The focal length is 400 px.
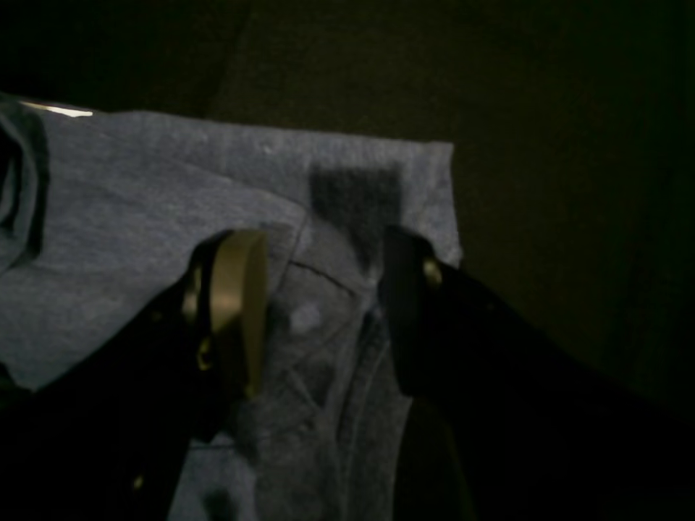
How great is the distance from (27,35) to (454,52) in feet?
0.616

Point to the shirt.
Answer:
[145, 196]

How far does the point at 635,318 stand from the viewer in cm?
19.8

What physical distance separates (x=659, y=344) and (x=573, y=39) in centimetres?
15.5

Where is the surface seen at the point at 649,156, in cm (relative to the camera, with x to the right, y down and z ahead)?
(14.9, -5.2, 20.6)

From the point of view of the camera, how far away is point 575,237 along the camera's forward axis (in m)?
0.196

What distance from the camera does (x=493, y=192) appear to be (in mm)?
190

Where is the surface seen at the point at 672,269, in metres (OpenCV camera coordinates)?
(0.157, 0.004, 0.203)

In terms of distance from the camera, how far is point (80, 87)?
0.158 meters

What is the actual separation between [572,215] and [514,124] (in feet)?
0.169

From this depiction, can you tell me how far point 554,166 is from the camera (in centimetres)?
19.7

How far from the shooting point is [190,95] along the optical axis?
16.7 centimetres

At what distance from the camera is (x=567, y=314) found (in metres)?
0.192

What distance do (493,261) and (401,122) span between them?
0.252ft

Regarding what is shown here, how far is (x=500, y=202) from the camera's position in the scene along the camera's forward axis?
0.626ft
